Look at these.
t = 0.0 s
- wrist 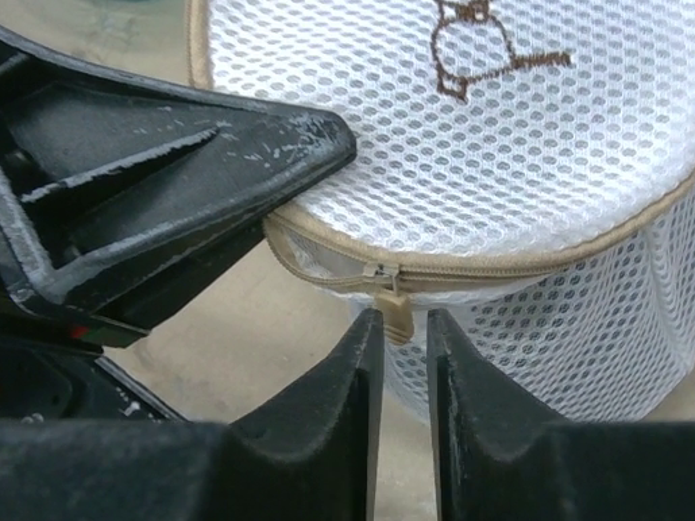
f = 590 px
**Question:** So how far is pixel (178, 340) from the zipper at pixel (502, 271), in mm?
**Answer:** About 271 mm

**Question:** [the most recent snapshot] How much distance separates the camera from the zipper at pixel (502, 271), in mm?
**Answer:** About 149 mm

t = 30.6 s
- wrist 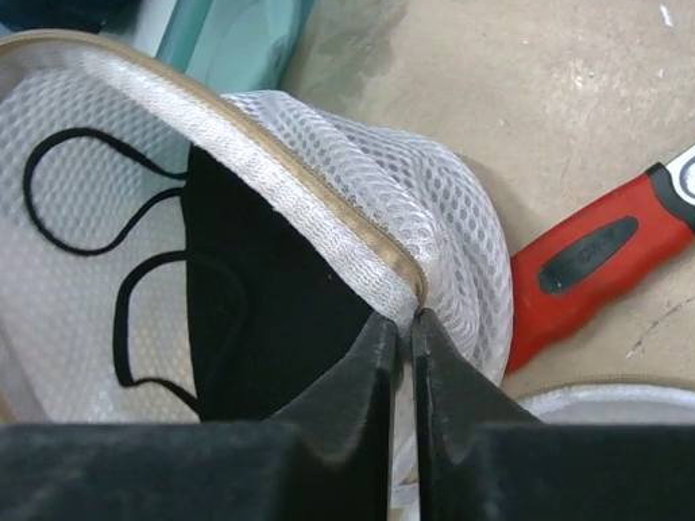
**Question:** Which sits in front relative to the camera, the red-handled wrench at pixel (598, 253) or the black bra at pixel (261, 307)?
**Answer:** The red-handled wrench

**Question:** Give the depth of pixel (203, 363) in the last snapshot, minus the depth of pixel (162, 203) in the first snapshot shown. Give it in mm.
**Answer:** 99 mm

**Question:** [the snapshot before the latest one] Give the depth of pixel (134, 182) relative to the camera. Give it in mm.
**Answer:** About 154 mm

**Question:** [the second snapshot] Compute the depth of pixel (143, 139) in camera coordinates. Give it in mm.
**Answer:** About 224 mm

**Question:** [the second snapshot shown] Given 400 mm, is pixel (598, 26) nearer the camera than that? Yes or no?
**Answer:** Yes

